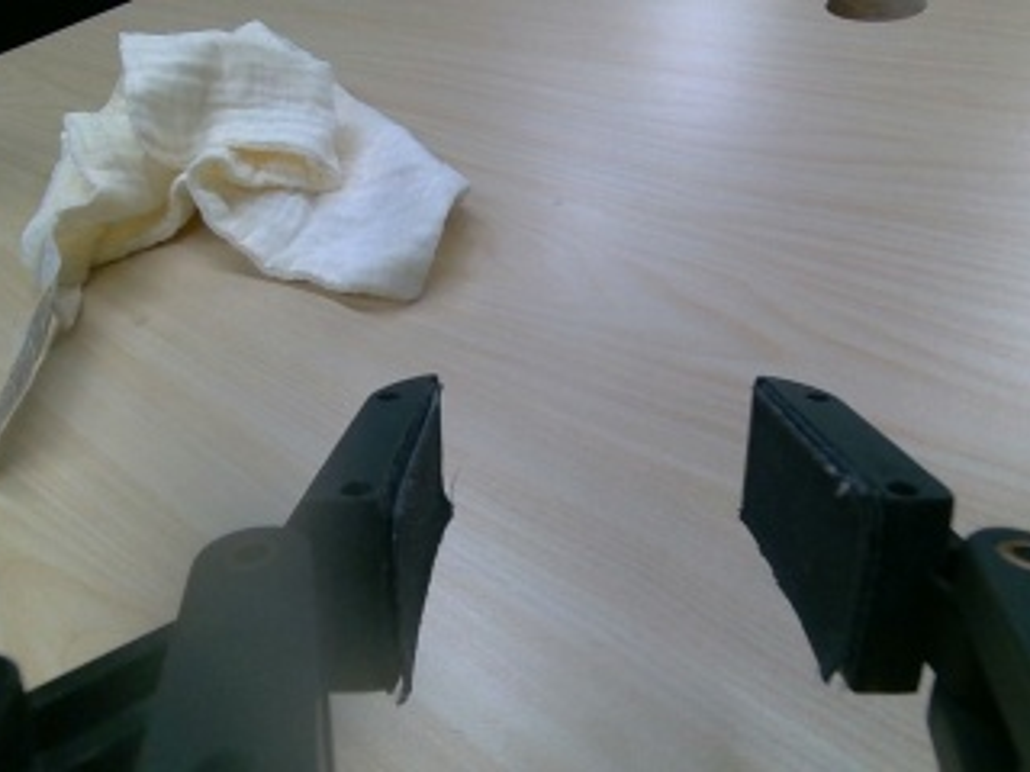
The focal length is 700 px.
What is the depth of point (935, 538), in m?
0.067
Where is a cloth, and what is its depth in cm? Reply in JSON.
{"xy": [233, 136], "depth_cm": 26.6}
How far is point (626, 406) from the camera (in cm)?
19.4
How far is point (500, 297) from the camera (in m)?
0.235
